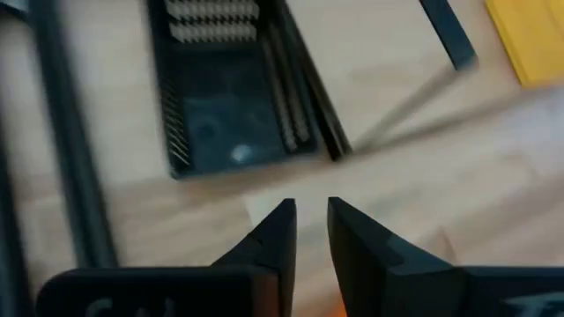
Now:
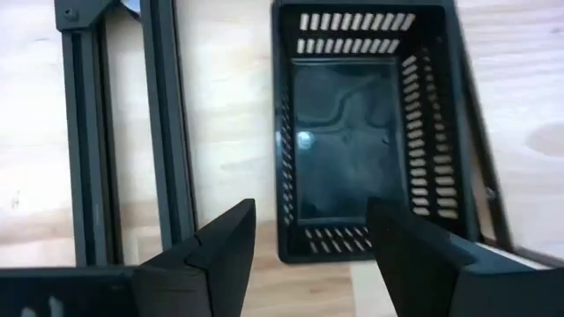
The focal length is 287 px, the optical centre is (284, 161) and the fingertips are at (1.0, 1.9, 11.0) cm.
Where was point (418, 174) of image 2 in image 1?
[285, 121]
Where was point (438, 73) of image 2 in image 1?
[282, 44]
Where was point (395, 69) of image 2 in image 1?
[258, 51]
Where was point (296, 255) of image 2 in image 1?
[185, 171]
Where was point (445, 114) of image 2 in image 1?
[293, 73]
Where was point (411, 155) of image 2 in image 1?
[279, 108]
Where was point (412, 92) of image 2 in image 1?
[271, 65]
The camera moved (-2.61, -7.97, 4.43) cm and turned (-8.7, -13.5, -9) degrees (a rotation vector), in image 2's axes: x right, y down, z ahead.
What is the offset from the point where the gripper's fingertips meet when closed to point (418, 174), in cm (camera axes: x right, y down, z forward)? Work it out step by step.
Same point in image 1: (285, 121)
Lens distortion: small
Without the rotation = (285, 121) rotated by (8.7, 13.5, 9) degrees = (365, 79)
Shift in y = 79 - 174 = -95 px
Pixels from centre = 79 - 161 = -82 px
Depth = (focal length · move down - pixels from centre · move ahead) / shift = (287 · (-7.97) - (-82) · 4.43) / (-95) = (-2287.39 - (-363.26)) / (-95) = -1924.13 / (-95) = 20.3 cm
Right of the camera = (x - centre x) · depth / focal length = (418 - 284) · 20.3 / 287 = 9.5 cm
Down from the camera = (y - centre y) · depth / focal length = (174 - 161) · 20.3 / 287 = 0.9 cm
From the fingertips = (right, down, depth) - fingertips = (9.5, 0.9, 20.3) - (1.0, 1.9, 11.0) = (8.5, -1.0, 9.3) cm
If I closed now, would that point be between the fingertips? no
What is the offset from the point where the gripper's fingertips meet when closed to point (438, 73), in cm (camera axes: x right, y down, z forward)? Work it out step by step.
Same point in image 1: (282, 44)
Lens distortion: small
Without the rotation = (282, 44) rotated by (8.7, 13.5, 9) degrees = (378, -9)
Shift in y = -9 - 73 = -82 px
Pixels from centre = -9 - 161 = -170 px
Depth = (focal length · move down - pixels from centre · move ahead) / shift = (287 · (-7.97) - (-170) · 4.43) / (-82) = (-2287.39 - (-753.1)) / (-82) = -1534.29 / (-82) = 18.7 cm
Right of the camera ≈ 10.1 cm
Down from the camera ≈ -5.9 cm
From the fingertips = (right, down, depth) - fingertips = (10.1, -5.9, 18.7) - (1.0, 1.9, 11.0) = (9.1, -7.8, 7.7) cm
If I closed now, would that point be between the fingertips? no
